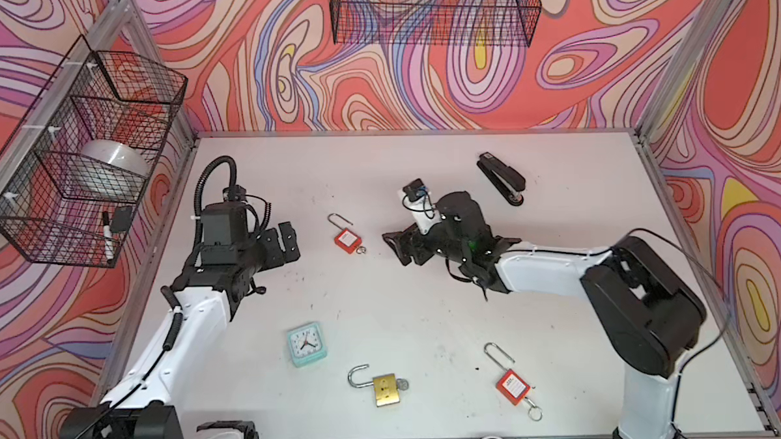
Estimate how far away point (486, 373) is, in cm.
85.4
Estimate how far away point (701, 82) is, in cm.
107.0
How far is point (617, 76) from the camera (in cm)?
117.3
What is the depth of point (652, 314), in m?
0.52
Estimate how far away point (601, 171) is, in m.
1.17
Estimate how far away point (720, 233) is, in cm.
100.5
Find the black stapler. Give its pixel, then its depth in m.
(511, 184), 1.081 m
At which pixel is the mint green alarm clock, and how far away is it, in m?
(307, 347), 0.855 m
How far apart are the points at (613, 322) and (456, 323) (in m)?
0.43
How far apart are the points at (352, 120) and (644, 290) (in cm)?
84.5
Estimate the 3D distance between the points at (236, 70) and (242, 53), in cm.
5.4
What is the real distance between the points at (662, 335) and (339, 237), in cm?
64.8
